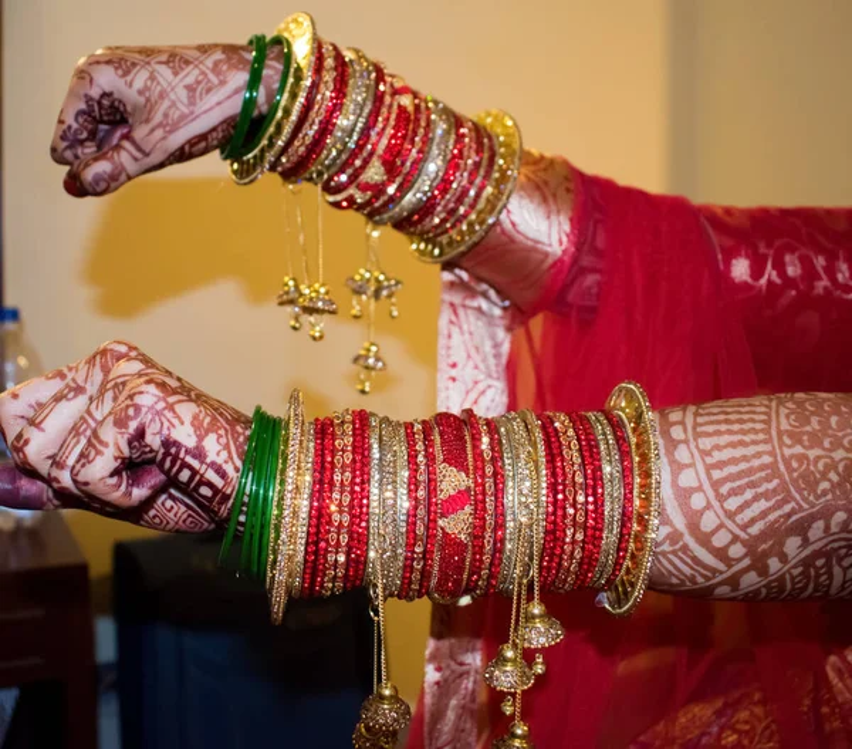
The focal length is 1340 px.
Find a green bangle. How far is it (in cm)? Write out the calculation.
Pixel: (254, 491)
Edge pixels: (244, 572), (267, 414)
Size in the image = √((267 − 244)² + (572 − 414)²) = 160 px
Physical size ≈ 5.6 cm
Depth = focal length × physical size / size in the image = 1340 × 5.6 / 160 = 46.9 cm
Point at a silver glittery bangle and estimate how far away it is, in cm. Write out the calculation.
Pixel: (507, 509)
Edge pixels: (504, 418), (509, 594)
Size in the image = √((509 − 504)² + (594 − 418)²) = 176 px
Physical size ≈ 6.3 cm
Depth = focal length × physical size / size in the image = 1340 × 6.3 / 176 = 48.0 cm
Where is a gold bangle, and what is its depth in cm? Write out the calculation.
Pixel: (643, 499)
Edge pixels: (629, 613), (641, 388)
Size in the image = √((641 − 629)² + (613 − 388)²) = 225 px
Physical size ≈ 8.1 cm
Depth = focal length × physical size / size in the image = 1340 × 8.1 / 225 = 48.2 cm
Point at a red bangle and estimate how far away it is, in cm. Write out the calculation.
Pixel: (453, 508)
Edge pixels: (452, 600), (453, 415)
Size in the image = √((453 − 452)² + (600 − 415)²) = 185 px
Physical size ≈ 6.5 cm
Depth = focal length × physical size / size in the image = 1340 × 6.5 / 185 = 47.1 cm
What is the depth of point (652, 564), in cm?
48.0
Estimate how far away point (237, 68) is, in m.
0.56
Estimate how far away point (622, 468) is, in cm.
48.0
